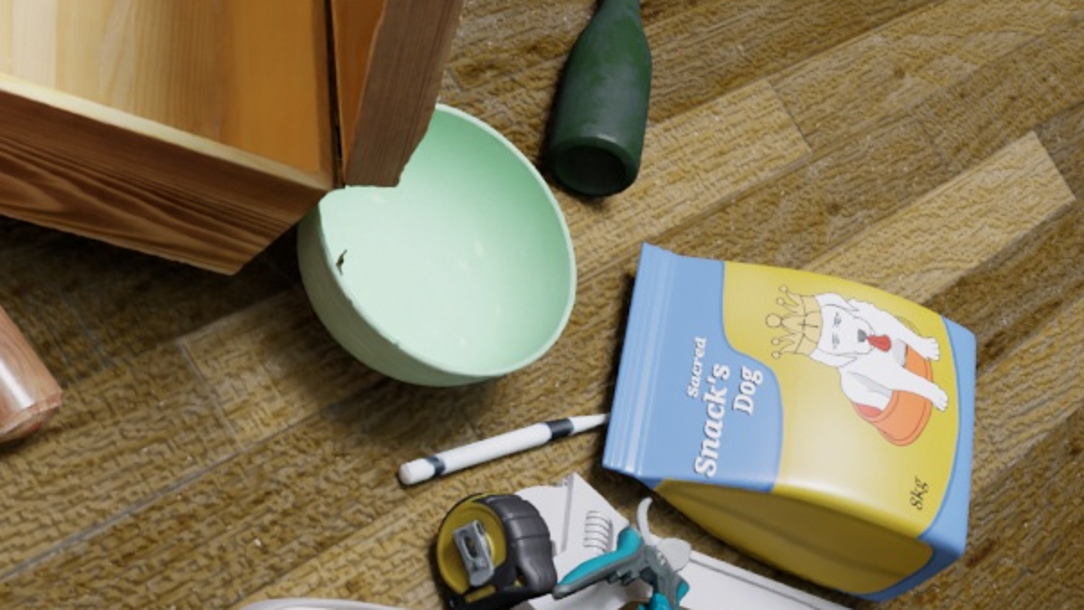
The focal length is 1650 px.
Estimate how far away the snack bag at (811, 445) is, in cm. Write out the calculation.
Edge pixels: (614, 386), (973, 457)
Actual size ≈ 21.0 cm
Size in the image = √((973 − 614)² + (457 − 386)²) = 366 px
Distance from the camera = focal length × actual size ÷ size in the image = 1650 × 21.0 ÷ 366 = 94.7 cm
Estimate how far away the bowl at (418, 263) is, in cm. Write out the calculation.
Edge pixels: (340, 345), (546, 181)
Actual size ≈ 13.5 cm
Size in the image = √((546 − 340)² + (345 − 181)²) = 263 px
Distance from the camera = focal length × actual size ÷ size in the image = 1650 × 13.5 ÷ 263 = 84.7 cm
